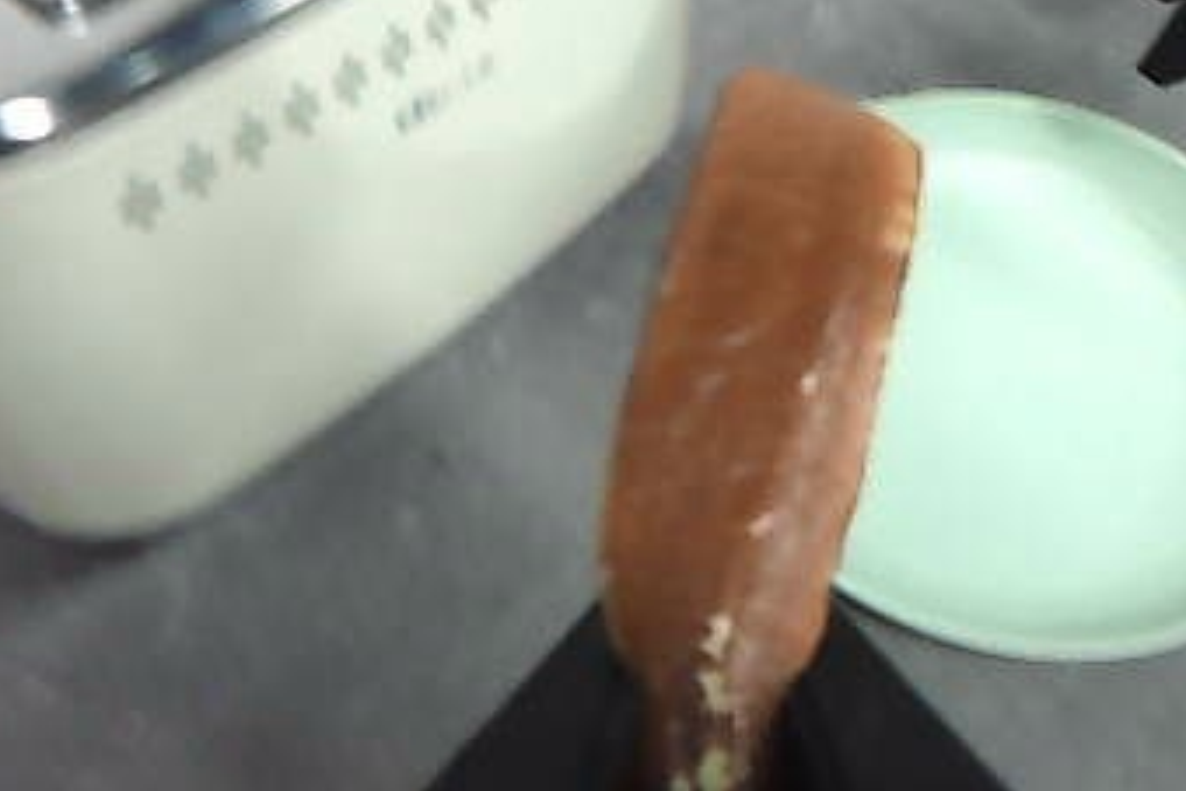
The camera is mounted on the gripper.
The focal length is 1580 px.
Prompt: Of the two, the bread at column 764, row 358 and the plate at column 1142, row 446, which is closest to the camera? Tell me briefly.
Response: the bread

Prompt: Checking: how far is the bread at column 764, row 358 from the toaster at column 201, row 166 (centimeters)? Tell me briefly.
Response: 26.2 cm or so.

Prompt: open gripper how much for the bread at column 764, row 358 (centimeters)? Tell me briefly.
Response: About 1.6 cm, judging by the image.

Prompt: What's the biggest dimension of the bread at column 764, row 358 (centimeters)? Tell me briefly.
Response: Around 5.0 cm long.

